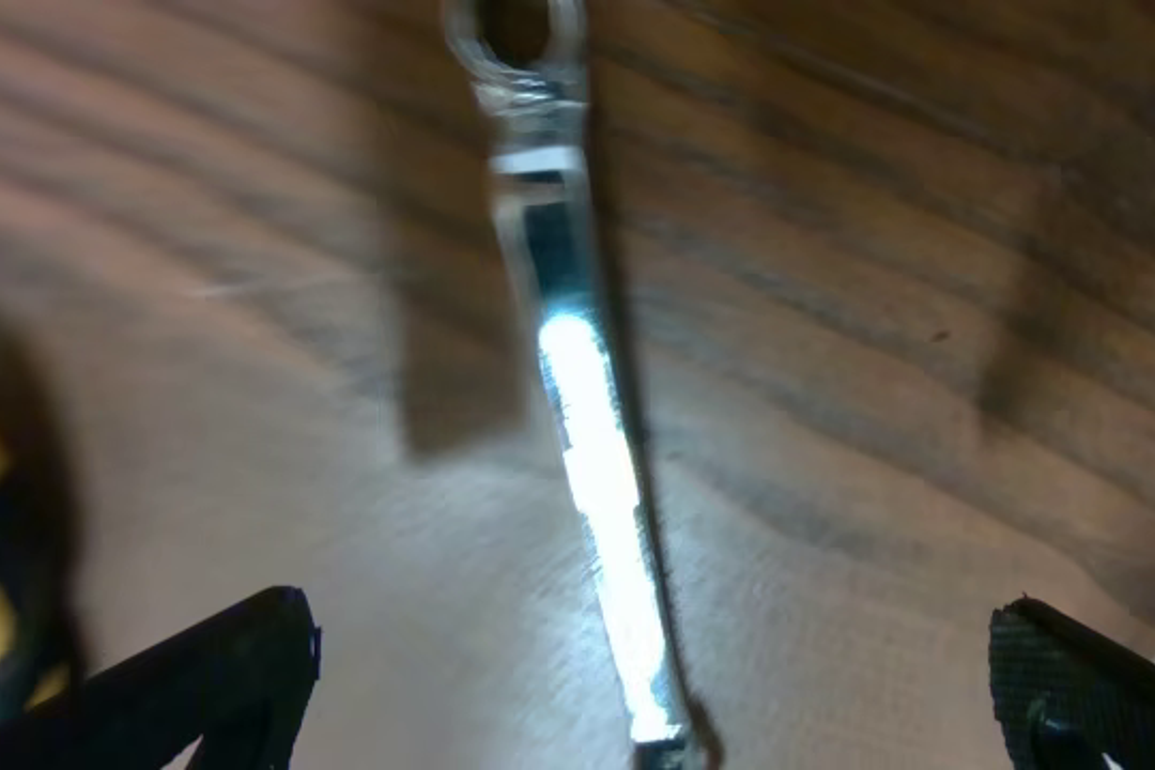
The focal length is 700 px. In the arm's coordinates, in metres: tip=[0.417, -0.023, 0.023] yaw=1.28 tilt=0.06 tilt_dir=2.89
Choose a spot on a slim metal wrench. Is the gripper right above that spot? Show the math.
Slim metal wrench: at (533, 99)
Where the gripper would land: (650, 522)
Error right in the picture ≈ -0.017 m
Error up in the picture ≈ 0.067 m
Picture right, in the arm's axes = (cos(yaw), sin(yaw)) = (cos(1.28), sin(1.28)) = (0.287, 0.958)
Picture up, in the arm's axes = (-sin(yaw), cos(yaw)) = (-0.958, 0.287)
Move = error right × picture right + error up × picture up = -0.017 × (0.287, 0.958) + 0.067 × (-0.958, 0.287) = (-0.069, 0.003) m
Target = tip + move = (0.417, -0.023) + (-0.069, 0.003) = (0.348, -0.020) m
Distance to move = √((-0.069)² + 0.003²) = 0.069 m
Lined up (within 0.02 m)? 0.069 ≥ 0.02, so no
